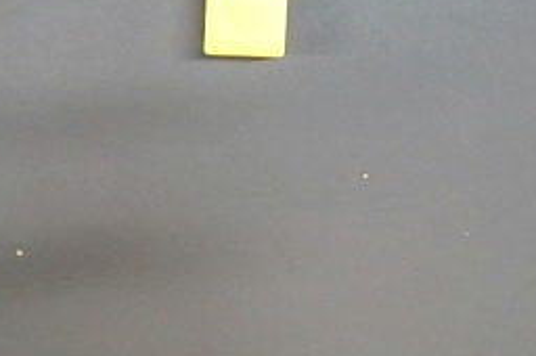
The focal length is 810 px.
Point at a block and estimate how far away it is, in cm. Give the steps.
Position in the image: (246, 17)
Opposite edges: (204, 14), (290, 18)
Span in pixels = √((290 - 204)² + (18 - 14)²) = 86 px
Physical span ≈ 5.3 cm
Distance = focal length · physical span / span in pixels = 810 · 5.3 / 86 = 49.9 cm
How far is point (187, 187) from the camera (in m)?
0.559
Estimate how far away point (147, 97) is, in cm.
54.9
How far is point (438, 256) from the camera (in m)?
0.564
